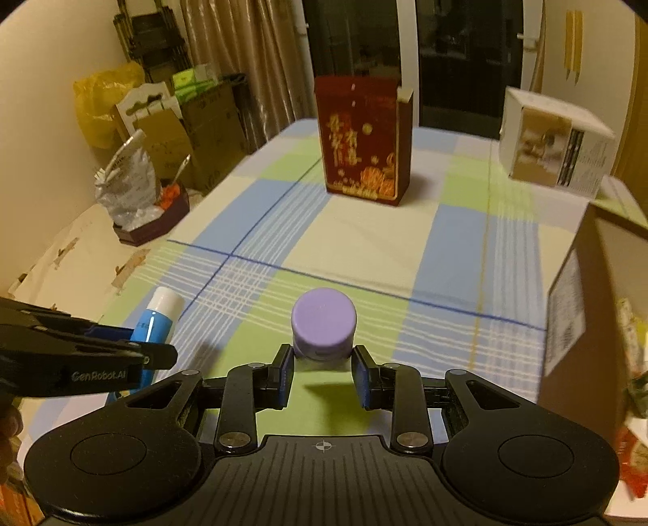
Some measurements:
Along the camera's viewing axis, the surface at (214,266) is 36.1 centimeters out.
distance from the surface at (567,376) to the surface at (395,370) is roughly 16.3 centimeters
Looking through the camera, the surface at (527,315) is about 25.6 centimeters away.
Out of the surface at (481,74) and the surface at (319,357), the one further from the camera is the surface at (481,74).
As far as I can tell, the surface at (395,370) is 9.4 centimeters from the camera.
The estimated distance from the surface at (481,74) to the surface at (319,357) is 173.7 centimeters.
As the crow flies, the surface at (214,266) to the surface at (282,251) is 8.8 centimeters.
